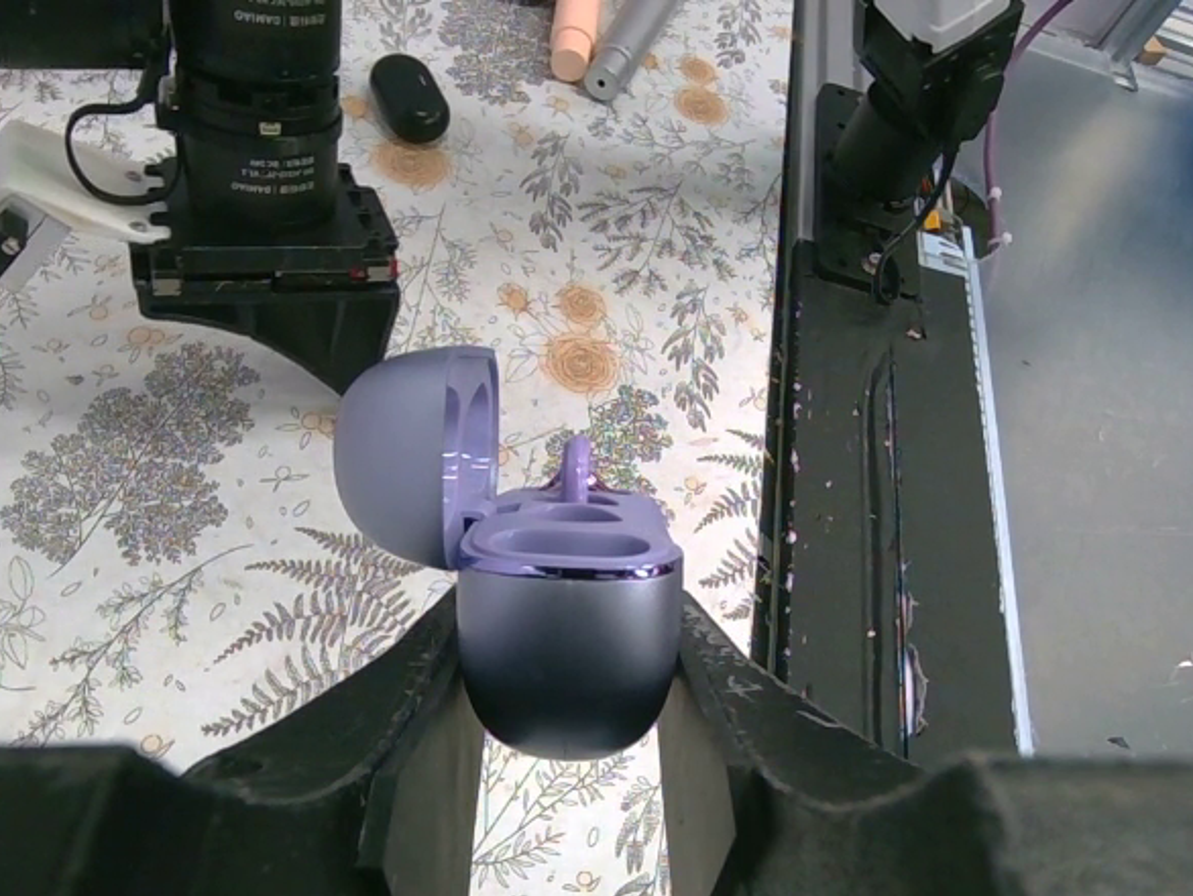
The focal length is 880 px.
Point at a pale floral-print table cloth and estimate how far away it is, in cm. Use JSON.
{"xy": [43, 554], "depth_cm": 36.6}
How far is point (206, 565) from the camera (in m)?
0.38
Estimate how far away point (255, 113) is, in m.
0.30
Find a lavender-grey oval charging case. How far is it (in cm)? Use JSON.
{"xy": [564, 554], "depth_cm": 9.8}
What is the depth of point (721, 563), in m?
0.44
